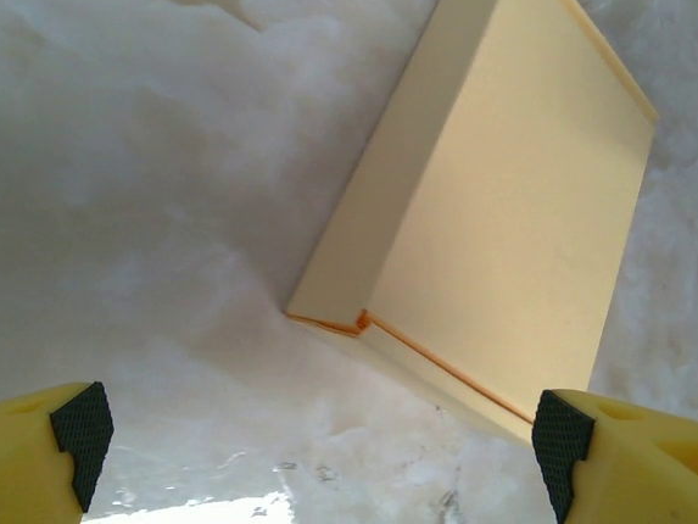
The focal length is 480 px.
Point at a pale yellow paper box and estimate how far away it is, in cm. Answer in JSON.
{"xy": [463, 268], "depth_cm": 14.1}
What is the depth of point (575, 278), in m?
0.170
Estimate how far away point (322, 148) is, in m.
0.167
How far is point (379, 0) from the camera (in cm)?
18.5
